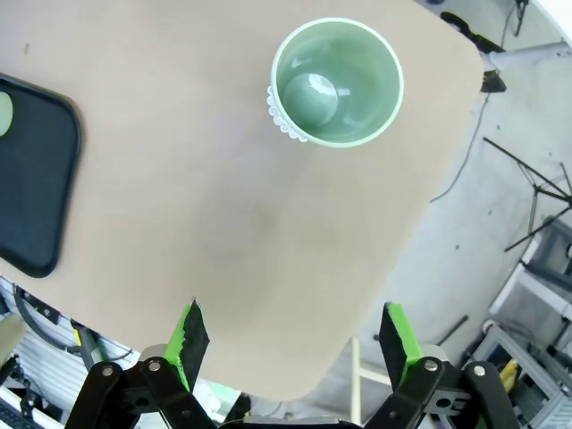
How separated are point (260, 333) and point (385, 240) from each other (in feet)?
0.682

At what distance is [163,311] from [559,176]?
1.900m

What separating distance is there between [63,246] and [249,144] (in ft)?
0.969

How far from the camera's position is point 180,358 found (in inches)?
4.10

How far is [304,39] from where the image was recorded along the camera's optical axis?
20.6 centimetres

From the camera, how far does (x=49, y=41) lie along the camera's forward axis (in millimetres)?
292

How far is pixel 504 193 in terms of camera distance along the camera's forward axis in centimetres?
132.3

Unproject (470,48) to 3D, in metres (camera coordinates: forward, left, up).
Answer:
(0.331, -0.233, 0.226)

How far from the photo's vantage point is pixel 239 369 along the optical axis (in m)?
0.441

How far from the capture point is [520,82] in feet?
3.824

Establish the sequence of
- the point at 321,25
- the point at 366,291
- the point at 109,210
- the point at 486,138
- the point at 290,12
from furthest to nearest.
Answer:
the point at 486,138, the point at 366,291, the point at 109,210, the point at 290,12, the point at 321,25

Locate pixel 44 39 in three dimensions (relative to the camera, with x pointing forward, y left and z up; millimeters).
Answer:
(290, 328, 245)

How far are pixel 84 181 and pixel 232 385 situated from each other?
361mm

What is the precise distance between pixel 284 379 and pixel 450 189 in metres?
1.175

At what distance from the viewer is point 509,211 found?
1352mm

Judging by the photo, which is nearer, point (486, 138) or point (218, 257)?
point (218, 257)

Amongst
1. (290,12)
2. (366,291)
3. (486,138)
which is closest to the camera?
(290,12)

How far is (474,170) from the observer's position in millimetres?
1283

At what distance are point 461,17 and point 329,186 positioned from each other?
4.265 feet

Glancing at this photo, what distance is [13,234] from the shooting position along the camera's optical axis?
359mm

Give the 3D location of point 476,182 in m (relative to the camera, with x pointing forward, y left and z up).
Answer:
(1.301, -0.848, 0.186)

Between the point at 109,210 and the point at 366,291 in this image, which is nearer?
the point at 109,210
